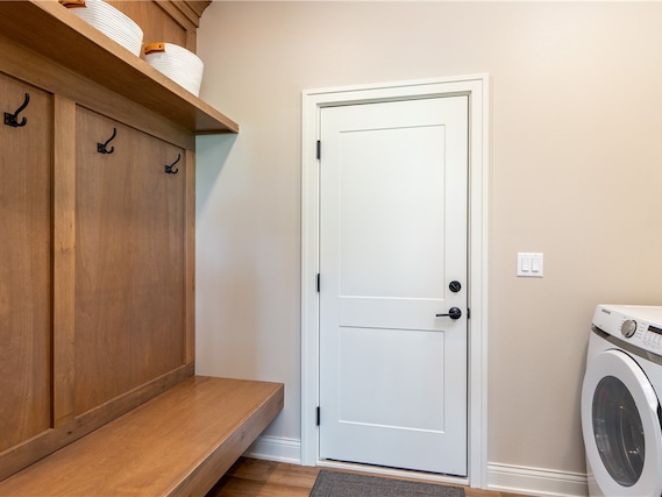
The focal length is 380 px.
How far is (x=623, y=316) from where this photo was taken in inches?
57.9

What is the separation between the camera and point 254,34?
214 centimetres

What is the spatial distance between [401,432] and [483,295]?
84 centimetres

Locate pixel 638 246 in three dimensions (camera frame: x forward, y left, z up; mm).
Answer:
(1751, -1422, 11)

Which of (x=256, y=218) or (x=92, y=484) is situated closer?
(x=92, y=484)

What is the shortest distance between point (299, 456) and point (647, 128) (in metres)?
2.39

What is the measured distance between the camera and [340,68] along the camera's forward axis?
79.8 inches

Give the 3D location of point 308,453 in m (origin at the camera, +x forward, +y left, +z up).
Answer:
(2.06, 0.12, -1.13)

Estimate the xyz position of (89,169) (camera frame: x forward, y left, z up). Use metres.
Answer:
(1.51, 0.98, 0.32)

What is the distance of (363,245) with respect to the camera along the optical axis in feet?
6.62

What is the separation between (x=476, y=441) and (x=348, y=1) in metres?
2.38

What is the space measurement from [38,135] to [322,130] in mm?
1266

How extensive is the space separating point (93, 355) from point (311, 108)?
1.57m

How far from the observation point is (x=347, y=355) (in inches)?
80.6

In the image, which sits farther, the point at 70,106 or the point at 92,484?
the point at 70,106

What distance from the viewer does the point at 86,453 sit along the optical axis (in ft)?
4.47

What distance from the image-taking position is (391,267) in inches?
78.2

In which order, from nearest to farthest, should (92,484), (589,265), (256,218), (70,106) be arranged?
(92,484)
(70,106)
(589,265)
(256,218)

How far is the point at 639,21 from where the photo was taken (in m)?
1.74

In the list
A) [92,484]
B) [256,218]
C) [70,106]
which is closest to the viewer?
[92,484]

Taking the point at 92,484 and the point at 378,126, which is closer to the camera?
the point at 92,484

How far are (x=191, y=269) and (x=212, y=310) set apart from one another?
27 cm

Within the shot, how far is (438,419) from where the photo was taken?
6.37ft
